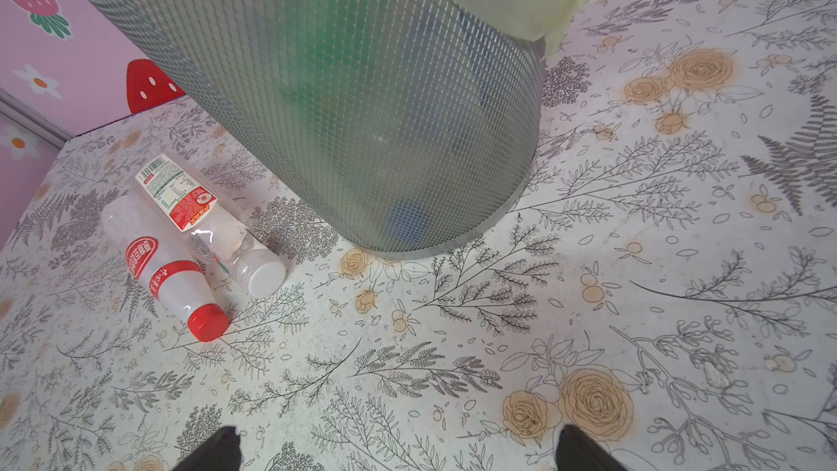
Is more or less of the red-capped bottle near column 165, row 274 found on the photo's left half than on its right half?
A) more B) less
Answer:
A
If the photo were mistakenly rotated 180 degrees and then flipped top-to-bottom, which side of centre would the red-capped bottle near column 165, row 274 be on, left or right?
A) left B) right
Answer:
B
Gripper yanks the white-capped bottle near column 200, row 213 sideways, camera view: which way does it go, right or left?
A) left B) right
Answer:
B
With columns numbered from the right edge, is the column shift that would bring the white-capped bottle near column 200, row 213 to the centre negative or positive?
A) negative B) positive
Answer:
A
